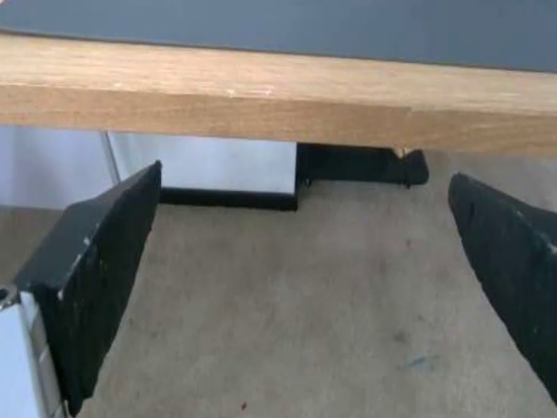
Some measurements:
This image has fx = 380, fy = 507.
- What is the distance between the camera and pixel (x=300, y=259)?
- 113.4 centimeters
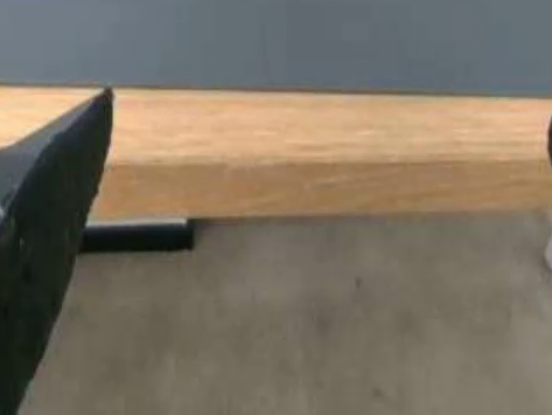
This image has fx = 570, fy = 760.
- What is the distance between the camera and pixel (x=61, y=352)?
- 107.9 centimeters
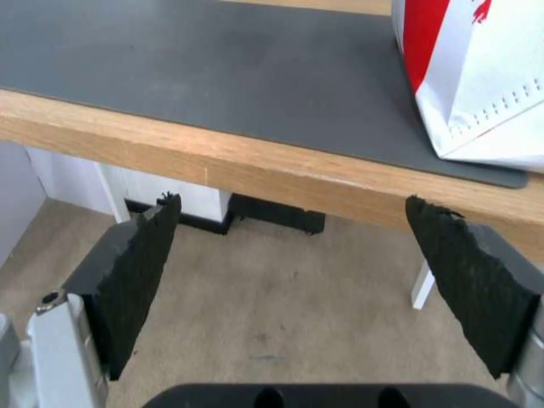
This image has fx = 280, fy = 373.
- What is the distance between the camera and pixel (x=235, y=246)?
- 124.0 centimeters
